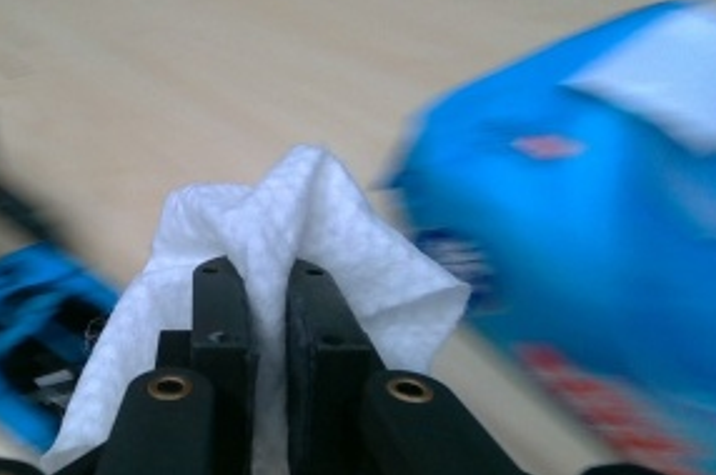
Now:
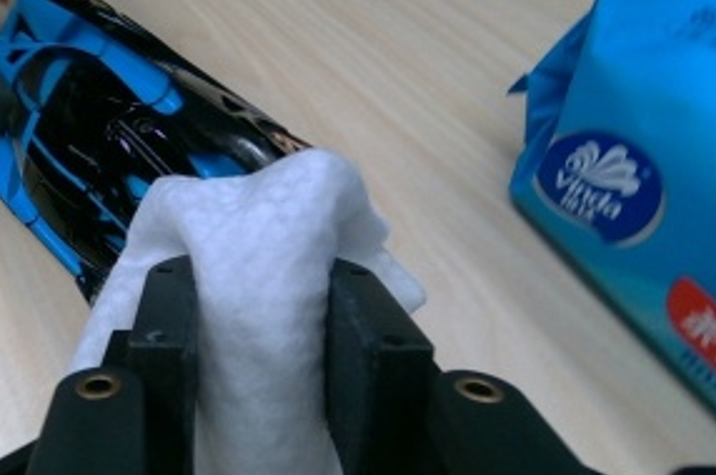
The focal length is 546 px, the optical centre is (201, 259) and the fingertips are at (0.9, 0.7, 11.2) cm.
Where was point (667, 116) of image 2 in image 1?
[492, 213]
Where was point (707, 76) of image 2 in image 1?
[505, 181]
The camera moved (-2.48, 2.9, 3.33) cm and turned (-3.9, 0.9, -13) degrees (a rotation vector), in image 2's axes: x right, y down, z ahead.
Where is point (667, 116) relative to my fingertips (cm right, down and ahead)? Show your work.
Match in image 1: (492, 213)
Lens distortion: small
Corrected for the turn = (492, 213) rotated by (3.9, -0.9, 13) degrees = (489, 242)
Disparity in x = 489 - 667 = -178 px
Pixels from centre = 489 - 201 = 288 px
Depth = (focal length * move right - pixels from centre * move ahead) / disparity = (546 * (-2.48) - 288 * 3.33) / (-178) = (-1354.08 - 959.04) / (-178) = -2313.12 / (-178) = 13.0 cm
Right of the camera = (x - centre x) * depth / focal length = (667 - 201) * 13.0 / 546 = 11.1 cm
Down from the camera = (y - centre y) * depth / focal length = (116 - 259) * 13.0 / 546 = -3.4 cm
Offset = (right, down, depth) - fingertips = (11.1, -3.4, 13.0) - (0.9, 0.7, 11.2) = (10.2, -4.1, 1.8) cm
If I closed now, would that point be between the fingertips? no
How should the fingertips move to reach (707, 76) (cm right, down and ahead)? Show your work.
Match in image 1: (505, 181)
Lens distortion: small
Corrected for the turn = (505, 181) rotated by (3.9, -0.9, 13) degrees = (510, 214)
Disparity in x = 510 - 707 = -197 px
Pixels from centre = 510 - 201 = 309 px
Depth = (focal length * move right - pixels from centre * move ahead) / disparity = (546 * (-2.48) - 309 * 3.33) / (-197) = (-1354.08 - 1028.97) / (-197) = -2383.05 / (-197) = 12.1 cm
Right of the camera = (x - centre x) * depth / focal length = (707 - 201) * 12.1 / 546 = 11.2 cm
Down from the camera = (y - centre y) * depth / focal length = (76 - 259) * 12.1 / 546 = -4.1 cm
Offset = (right, down, depth) - fingertips = (11.2, -4.1, 12.1) - (0.9, 0.7, 11.2) = (10.3, -4.8, 0.9) cm
If I closed now, would that point be between the fingertips? no
